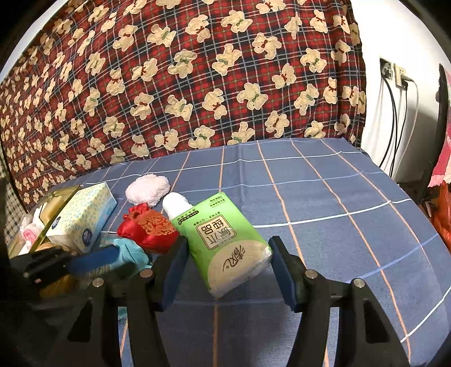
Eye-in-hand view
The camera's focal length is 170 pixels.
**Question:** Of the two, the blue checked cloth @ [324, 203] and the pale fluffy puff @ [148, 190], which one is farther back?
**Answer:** The pale fluffy puff

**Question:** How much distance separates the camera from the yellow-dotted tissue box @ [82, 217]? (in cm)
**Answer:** 18.7 cm

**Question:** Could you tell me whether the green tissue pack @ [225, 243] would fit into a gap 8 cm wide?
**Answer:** Yes

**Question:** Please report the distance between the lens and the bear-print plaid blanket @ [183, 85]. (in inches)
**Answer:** 13.9 in

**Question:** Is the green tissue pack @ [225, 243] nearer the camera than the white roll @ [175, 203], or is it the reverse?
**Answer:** The green tissue pack

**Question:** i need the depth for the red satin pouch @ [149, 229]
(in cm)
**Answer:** 16.9 cm

